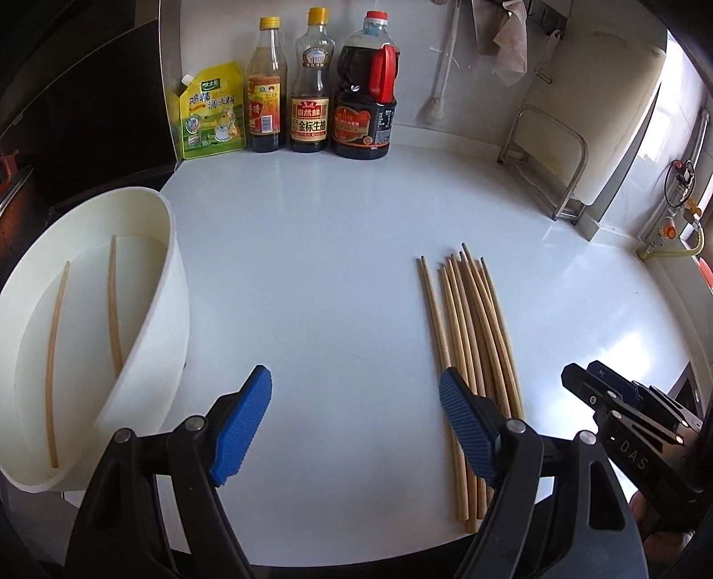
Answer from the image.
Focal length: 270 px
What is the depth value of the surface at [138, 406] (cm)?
It's about 10.2 cm away.
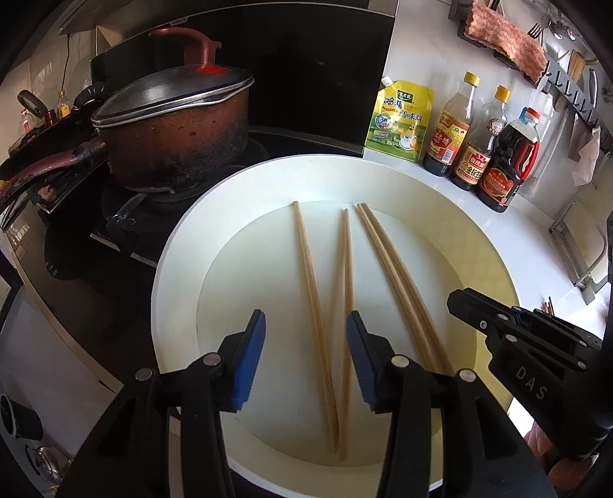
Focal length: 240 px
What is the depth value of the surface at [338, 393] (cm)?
It's about 14.3 cm away.
